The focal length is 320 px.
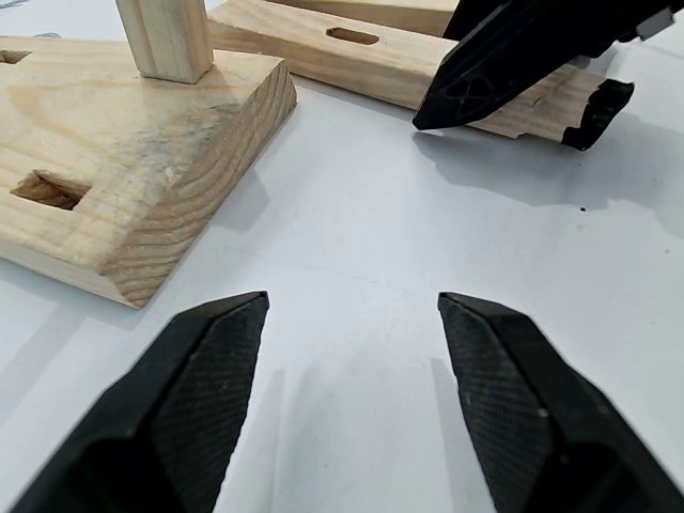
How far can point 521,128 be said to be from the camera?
15.5 centimetres

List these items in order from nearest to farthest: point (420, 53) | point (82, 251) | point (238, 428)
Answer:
point (238, 428) < point (82, 251) < point (420, 53)

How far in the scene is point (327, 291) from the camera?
0.123 m

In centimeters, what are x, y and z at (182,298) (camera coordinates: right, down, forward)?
(-6.3, 0.7, 12.3)

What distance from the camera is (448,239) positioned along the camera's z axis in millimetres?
132

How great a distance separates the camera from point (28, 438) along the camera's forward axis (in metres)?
0.101

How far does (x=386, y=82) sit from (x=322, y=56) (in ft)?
0.136

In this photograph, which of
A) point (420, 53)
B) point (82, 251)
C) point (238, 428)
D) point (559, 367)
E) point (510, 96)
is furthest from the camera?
point (420, 53)

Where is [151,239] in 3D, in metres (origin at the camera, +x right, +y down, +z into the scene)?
(-0.073, -0.015, 0.120)

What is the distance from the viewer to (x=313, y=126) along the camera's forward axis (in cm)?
17.3

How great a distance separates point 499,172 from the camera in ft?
0.480

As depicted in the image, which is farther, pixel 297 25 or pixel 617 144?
pixel 297 25

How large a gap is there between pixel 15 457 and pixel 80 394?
2.5 centimetres

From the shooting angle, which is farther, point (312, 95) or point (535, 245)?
point (312, 95)

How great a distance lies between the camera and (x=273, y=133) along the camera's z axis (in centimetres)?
17.0

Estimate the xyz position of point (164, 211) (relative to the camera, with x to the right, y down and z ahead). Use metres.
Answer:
(-0.069, -0.026, 0.121)

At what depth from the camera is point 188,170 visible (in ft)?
0.415

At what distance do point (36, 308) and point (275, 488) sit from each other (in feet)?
0.386

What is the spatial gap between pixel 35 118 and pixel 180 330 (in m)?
0.174

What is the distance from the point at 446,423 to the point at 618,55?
0.762 feet

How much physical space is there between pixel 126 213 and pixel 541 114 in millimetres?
179

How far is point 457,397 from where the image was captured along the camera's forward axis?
100 mm

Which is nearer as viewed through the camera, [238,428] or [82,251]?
[238,428]
